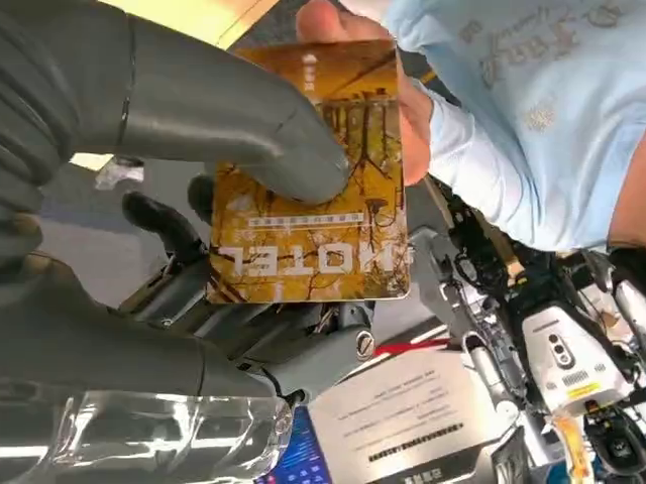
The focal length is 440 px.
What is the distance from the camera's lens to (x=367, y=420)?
7.709m

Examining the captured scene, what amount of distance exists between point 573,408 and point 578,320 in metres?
0.318

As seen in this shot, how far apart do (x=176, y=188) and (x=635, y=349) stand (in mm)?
1716

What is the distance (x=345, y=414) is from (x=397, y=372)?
122.9 centimetres

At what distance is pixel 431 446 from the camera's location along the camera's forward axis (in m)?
7.227

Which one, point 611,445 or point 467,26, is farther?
point 611,445

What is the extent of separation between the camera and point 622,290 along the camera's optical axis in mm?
1525

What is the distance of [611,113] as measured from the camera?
1.750 ft

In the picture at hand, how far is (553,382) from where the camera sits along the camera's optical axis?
1539 millimetres

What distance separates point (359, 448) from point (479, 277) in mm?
6822

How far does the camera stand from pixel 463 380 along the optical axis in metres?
7.260

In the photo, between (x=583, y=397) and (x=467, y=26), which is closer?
(x=467, y=26)

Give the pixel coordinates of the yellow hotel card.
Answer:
(311, 242)

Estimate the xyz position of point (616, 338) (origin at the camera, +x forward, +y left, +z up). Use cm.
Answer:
(156.3, -108.9, -35.9)

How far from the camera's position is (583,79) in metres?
0.541

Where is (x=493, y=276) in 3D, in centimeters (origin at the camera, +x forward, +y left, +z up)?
(178.4, -70.7, -14.5)

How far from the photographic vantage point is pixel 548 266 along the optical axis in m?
1.719
